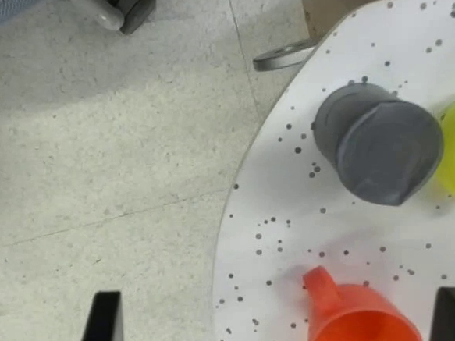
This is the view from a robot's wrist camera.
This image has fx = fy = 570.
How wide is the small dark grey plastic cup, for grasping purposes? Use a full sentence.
The small dark grey plastic cup has a width of 4.0 centimetres.

